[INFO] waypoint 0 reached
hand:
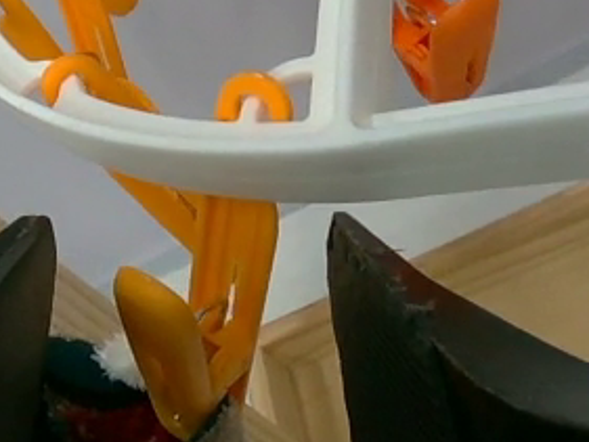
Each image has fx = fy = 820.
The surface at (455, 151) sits 4.5in from the camera.
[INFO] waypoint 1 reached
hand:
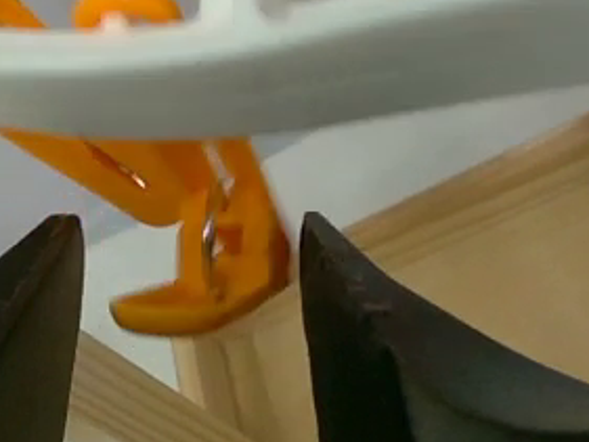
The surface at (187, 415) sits 17.0in from the camera.
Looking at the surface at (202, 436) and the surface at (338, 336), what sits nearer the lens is the surface at (338, 336).
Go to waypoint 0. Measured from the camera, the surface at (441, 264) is 22.1in away.
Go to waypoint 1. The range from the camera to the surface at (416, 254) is 21.5in.
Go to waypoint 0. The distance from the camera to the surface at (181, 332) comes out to 5.3in.
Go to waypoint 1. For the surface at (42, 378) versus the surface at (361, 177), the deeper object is the surface at (361, 177).
